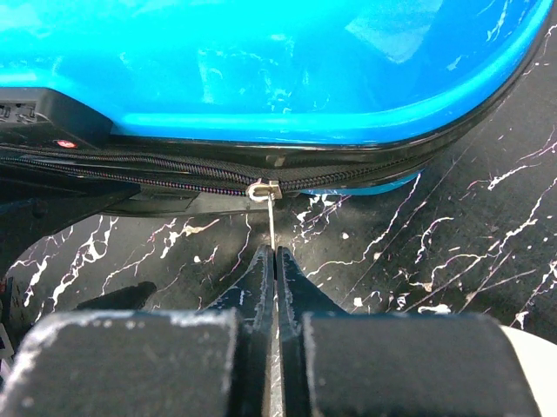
Out of the spot at (44, 211) and the spot at (181, 354), closest to the camera is the spot at (181, 354).
From the camera's viewpoint, the farther of the spot at (425, 256) and the spot at (59, 163) is the spot at (425, 256).
Of the spot at (326, 253) and the spot at (159, 122), the one in front from the camera's view is the spot at (159, 122).
The spot at (338, 237) appears at a camera distance of two hundred fifty-six millimetres.
The distance from the spot at (425, 256) to the spot at (44, 211) is two hundred twenty-six millimetres.
